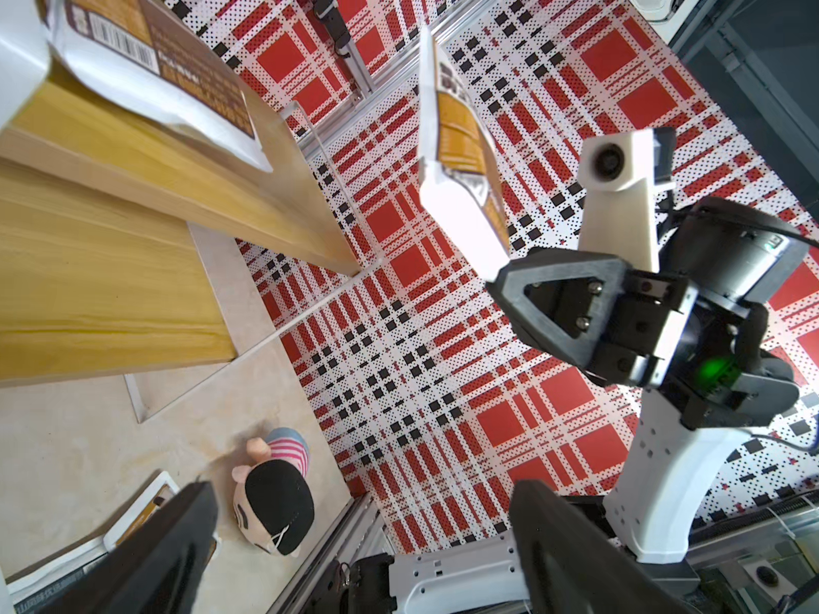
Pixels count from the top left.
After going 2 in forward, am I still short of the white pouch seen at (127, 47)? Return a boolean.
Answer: true
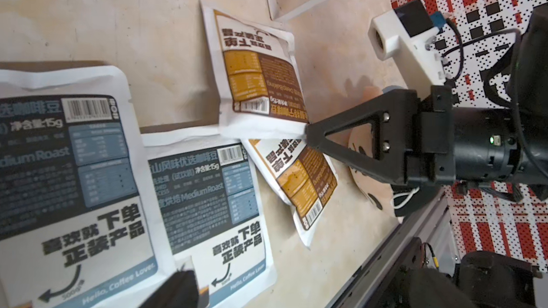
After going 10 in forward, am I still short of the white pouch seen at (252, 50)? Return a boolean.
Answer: false
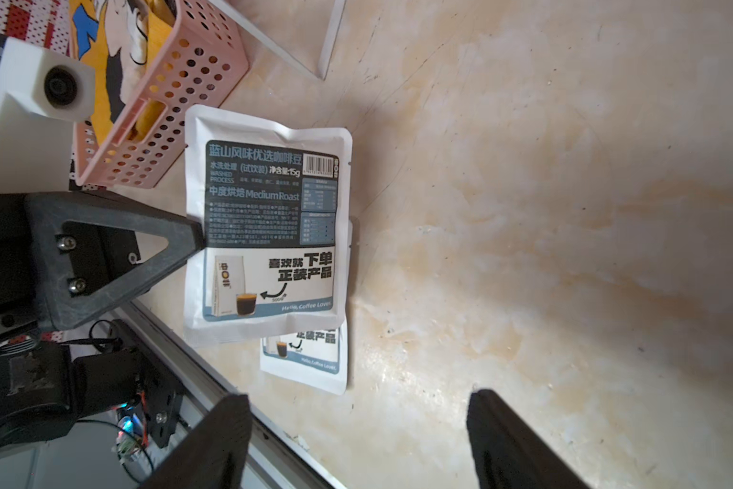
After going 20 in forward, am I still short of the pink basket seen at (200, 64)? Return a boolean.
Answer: false
